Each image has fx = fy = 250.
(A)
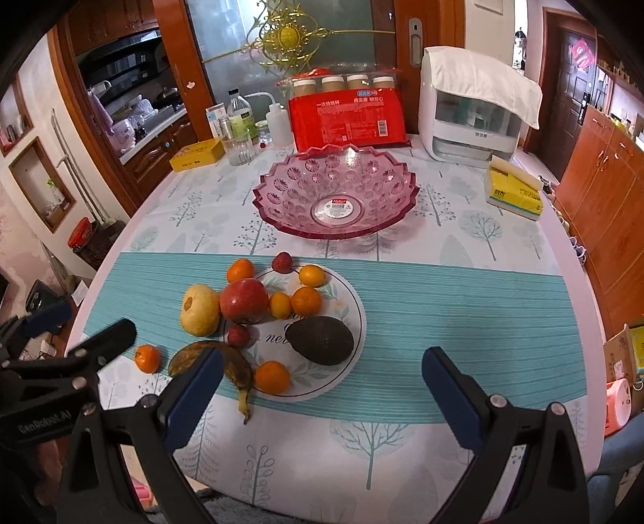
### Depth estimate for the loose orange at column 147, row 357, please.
27.9 cm

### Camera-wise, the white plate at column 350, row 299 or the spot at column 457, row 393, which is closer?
the spot at column 457, row 393

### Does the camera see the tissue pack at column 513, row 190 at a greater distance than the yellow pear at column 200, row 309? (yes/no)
yes

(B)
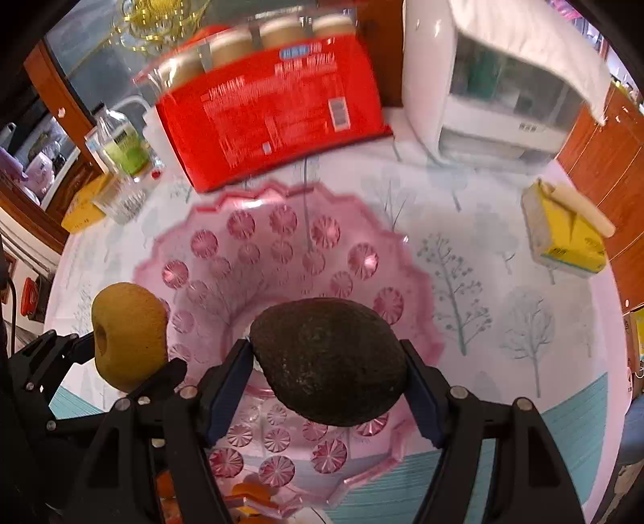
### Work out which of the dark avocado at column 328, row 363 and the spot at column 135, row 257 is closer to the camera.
the dark avocado at column 328, row 363

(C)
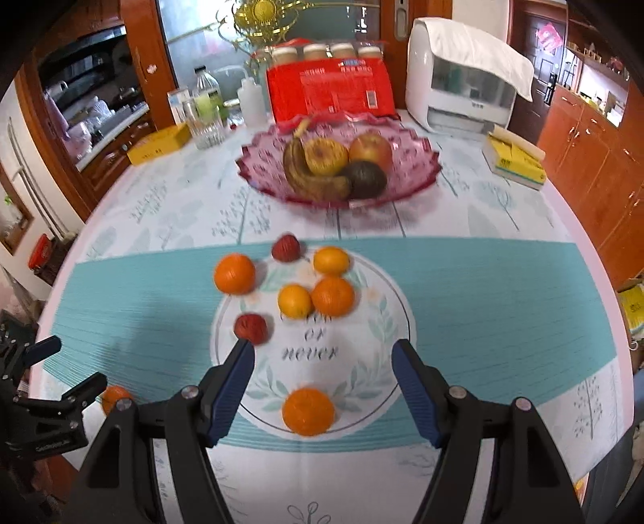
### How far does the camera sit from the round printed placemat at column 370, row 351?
21.8 cm

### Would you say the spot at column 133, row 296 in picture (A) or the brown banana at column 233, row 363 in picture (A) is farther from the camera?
the spot at column 133, row 296 in picture (A)

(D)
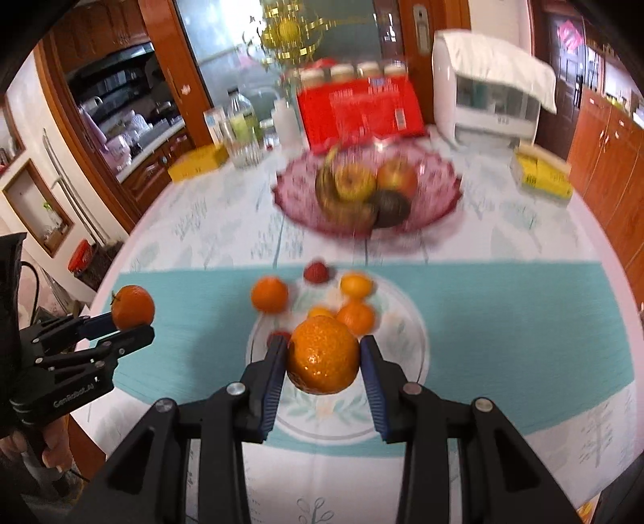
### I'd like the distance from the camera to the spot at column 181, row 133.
139.9 cm

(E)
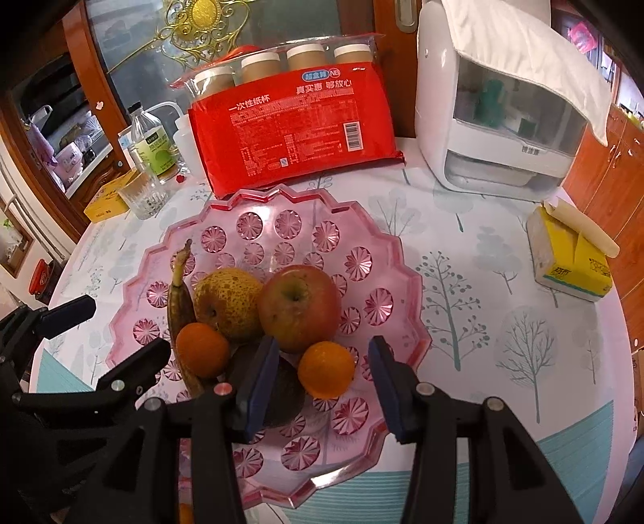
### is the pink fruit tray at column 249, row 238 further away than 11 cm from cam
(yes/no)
yes

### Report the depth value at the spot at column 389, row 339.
16.3 cm

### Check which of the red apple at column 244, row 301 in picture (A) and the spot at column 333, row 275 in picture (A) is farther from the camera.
the spot at column 333, row 275 in picture (A)

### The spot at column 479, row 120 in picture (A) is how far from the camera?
39.2 cm

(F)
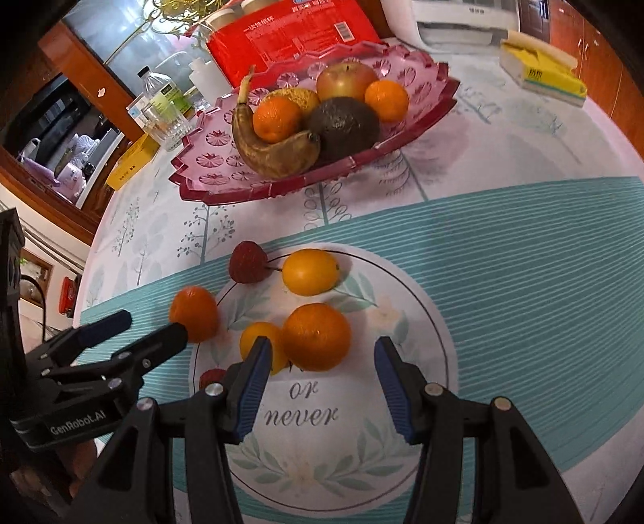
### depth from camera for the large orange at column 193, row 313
16.1 cm

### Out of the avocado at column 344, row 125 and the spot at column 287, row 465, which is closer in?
the spot at column 287, row 465

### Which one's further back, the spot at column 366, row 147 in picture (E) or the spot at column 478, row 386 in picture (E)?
the spot at column 366, row 147 in picture (E)

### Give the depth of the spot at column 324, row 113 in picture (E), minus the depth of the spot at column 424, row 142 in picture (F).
7.9 cm

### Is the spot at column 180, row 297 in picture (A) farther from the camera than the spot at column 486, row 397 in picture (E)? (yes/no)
yes

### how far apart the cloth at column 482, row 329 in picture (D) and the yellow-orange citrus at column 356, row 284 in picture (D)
15.9 cm

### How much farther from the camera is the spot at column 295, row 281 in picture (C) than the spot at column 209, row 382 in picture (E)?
10.3 cm

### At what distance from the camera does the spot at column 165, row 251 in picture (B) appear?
20.9 cm

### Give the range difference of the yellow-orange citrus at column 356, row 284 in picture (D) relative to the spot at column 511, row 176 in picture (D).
-10.9 cm

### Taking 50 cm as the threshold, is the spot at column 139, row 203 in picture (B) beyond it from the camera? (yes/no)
no

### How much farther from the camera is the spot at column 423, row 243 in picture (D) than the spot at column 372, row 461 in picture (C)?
15.7 cm

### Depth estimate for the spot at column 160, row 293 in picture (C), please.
26.3 cm

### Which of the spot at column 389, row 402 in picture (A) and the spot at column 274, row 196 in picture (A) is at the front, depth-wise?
the spot at column 389, row 402 in picture (A)

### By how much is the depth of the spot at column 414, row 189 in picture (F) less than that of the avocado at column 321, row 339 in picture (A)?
8.6 cm

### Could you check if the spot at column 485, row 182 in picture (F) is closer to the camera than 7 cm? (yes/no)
no

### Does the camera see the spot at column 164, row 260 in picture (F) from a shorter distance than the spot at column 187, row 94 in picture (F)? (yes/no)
yes

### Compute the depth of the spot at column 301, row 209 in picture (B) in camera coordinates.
21.5 cm

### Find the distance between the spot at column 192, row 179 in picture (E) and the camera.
40.9 cm

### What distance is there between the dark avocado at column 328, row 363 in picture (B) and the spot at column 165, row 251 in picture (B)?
21.1 cm

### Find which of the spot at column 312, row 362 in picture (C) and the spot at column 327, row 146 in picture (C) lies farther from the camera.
the spot at column 327, row 146 in picture (C)

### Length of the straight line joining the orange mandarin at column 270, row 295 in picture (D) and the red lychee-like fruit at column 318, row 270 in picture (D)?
6.3 cm

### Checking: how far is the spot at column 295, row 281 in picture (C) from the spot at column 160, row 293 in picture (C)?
17.8 cm

